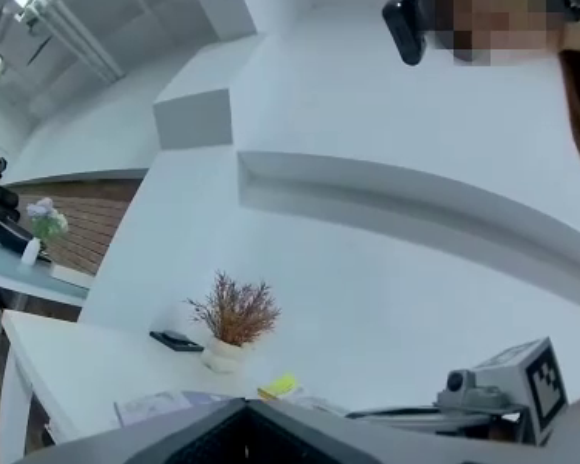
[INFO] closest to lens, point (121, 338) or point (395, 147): point (121, 338)
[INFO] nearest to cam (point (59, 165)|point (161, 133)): point (161, 133)
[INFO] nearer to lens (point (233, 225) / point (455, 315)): point (455, 315)
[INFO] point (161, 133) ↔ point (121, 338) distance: 879 mm
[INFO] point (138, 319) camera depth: 591 mm
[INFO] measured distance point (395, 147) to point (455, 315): 533 mm
